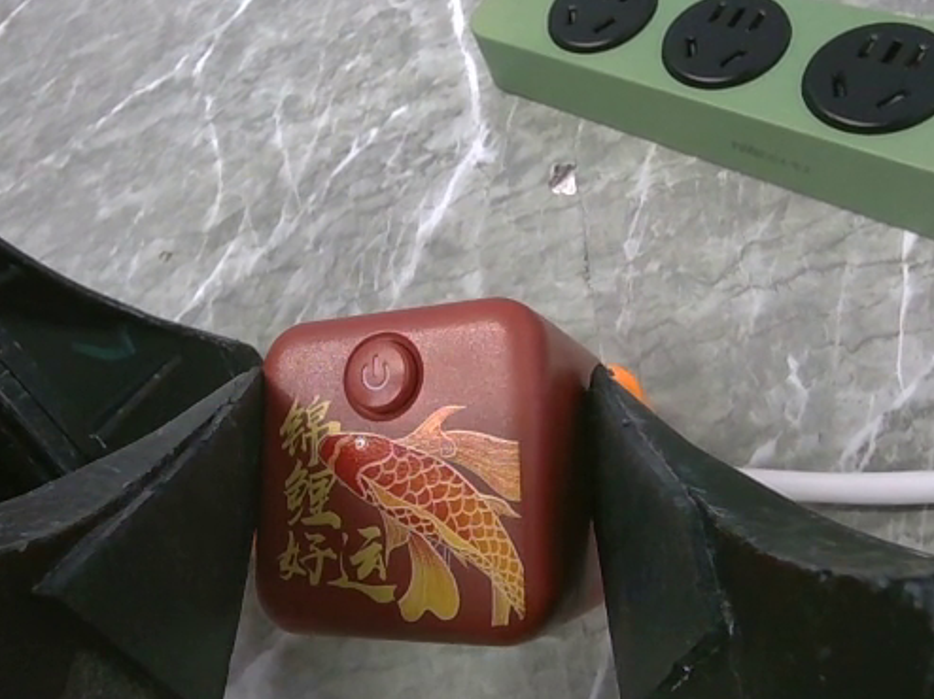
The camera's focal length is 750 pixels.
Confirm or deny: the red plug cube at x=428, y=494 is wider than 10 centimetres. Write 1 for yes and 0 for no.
0
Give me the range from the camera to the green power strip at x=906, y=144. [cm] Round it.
21 centimetres.
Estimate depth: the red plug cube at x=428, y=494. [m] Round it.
0.12 metres.
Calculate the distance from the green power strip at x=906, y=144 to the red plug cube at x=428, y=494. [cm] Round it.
18 centimetres.
